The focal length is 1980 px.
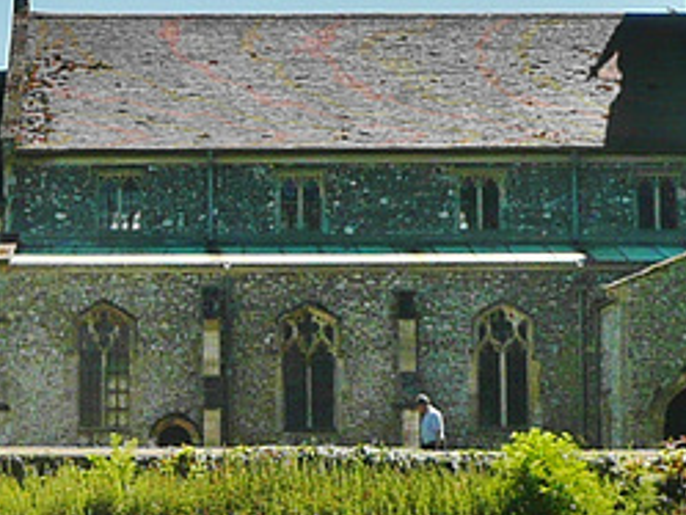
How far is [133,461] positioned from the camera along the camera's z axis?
73.7 feet

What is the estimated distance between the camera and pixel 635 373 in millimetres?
35348

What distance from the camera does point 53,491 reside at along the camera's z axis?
21.6 meters

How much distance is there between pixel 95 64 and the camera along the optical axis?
4252 cm

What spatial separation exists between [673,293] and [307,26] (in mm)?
12619

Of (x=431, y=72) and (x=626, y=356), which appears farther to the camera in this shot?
(x=431, y=72)

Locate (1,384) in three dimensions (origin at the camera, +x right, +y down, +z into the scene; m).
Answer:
(-6.40, 2.38, 37.00)

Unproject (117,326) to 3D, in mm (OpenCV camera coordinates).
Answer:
(-4275, 1304, 37390)

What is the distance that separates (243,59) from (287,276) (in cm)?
736

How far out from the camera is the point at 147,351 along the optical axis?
3735 centimetres

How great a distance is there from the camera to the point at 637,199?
1582 inches

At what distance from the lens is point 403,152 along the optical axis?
39.9m

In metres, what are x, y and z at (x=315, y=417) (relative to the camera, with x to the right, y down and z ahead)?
(-0.53, 3.01, 37.52)

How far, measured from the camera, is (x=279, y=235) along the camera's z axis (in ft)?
131

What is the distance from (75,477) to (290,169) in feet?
61.3

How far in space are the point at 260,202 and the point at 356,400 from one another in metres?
5.09

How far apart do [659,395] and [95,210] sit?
39.0ft

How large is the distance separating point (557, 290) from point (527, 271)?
0.68 meters

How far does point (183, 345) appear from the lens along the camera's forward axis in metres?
37.5
